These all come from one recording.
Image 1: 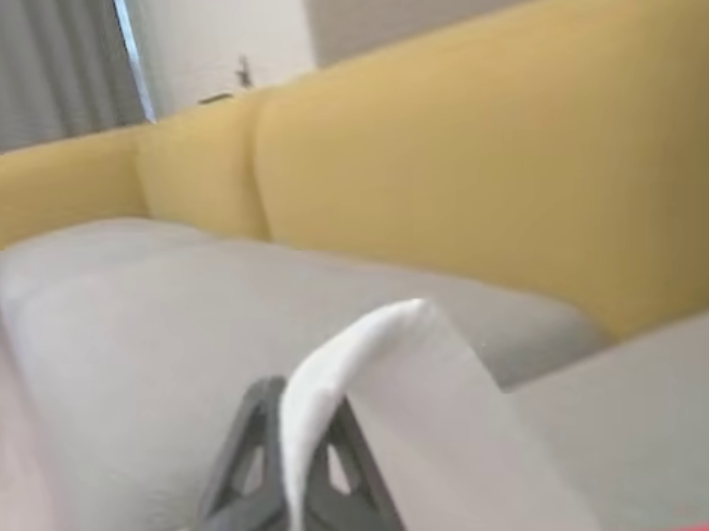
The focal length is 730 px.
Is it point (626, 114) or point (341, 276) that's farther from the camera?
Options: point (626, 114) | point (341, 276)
point (341, 276)
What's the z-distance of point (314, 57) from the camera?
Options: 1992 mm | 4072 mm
1992 mm
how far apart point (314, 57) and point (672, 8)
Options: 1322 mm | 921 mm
1322 mm
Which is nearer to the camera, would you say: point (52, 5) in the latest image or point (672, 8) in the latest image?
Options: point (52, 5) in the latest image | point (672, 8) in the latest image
point (672, 8) in the latest image
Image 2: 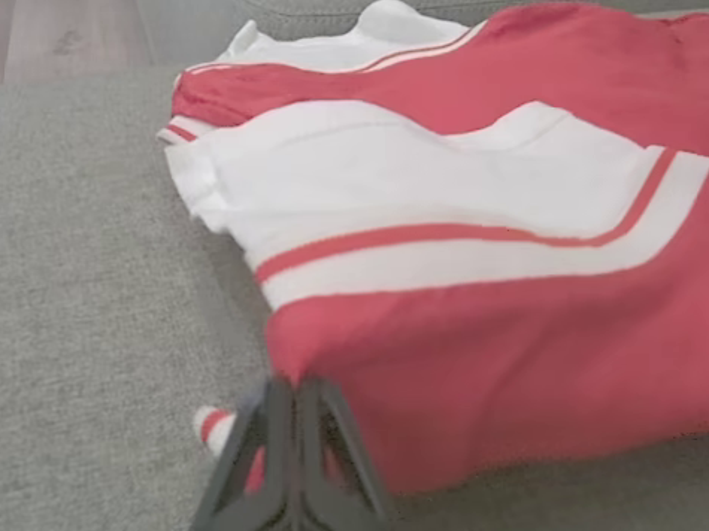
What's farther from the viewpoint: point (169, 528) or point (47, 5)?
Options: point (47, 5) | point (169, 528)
point (47, 5)
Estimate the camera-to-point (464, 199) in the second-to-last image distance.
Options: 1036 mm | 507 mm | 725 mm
1036 mm
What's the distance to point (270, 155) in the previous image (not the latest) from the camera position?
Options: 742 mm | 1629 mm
1629 mm
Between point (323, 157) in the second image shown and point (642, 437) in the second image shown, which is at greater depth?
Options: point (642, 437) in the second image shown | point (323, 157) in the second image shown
point (323, 157) in the second image shown
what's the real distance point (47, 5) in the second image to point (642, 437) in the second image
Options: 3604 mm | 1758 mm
1758 mm
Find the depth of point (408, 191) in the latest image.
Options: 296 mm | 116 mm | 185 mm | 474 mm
185 mm
